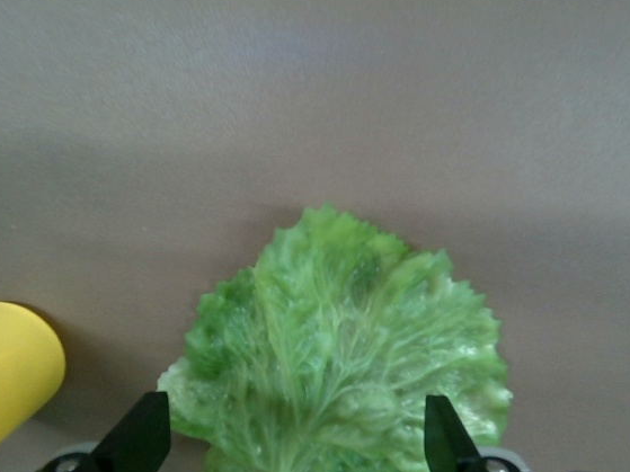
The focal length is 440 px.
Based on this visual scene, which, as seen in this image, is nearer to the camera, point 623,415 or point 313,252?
point 313,252

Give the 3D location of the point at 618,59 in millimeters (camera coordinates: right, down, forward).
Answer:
(100, -58, 140)

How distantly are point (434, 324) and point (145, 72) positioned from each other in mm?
133

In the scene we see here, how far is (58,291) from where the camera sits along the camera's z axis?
0.557 ft

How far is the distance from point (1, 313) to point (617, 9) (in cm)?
23.6

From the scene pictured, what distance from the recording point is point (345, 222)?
5.75 inches

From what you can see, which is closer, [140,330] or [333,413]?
[333,413]

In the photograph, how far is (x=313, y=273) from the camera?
0.471 ft

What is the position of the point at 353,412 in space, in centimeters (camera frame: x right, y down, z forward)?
(1.3, 6.1, 14.9)

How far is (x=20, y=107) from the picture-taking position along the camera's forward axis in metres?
0.158

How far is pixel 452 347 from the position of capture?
0.506 feet

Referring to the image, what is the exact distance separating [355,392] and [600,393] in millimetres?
97

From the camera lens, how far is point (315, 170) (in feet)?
0.506

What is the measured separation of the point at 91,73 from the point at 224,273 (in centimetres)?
8.3

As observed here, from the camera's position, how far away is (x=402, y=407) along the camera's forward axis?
0.153 metres

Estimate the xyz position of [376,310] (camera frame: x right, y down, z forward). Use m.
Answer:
(0.022, 0.026, 0.151)

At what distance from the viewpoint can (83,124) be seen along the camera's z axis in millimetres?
157

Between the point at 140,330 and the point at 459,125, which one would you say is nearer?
the point at 459,125

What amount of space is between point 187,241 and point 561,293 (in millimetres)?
139

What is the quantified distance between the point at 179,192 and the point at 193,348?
0.195 ft

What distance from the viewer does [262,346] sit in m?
0.160
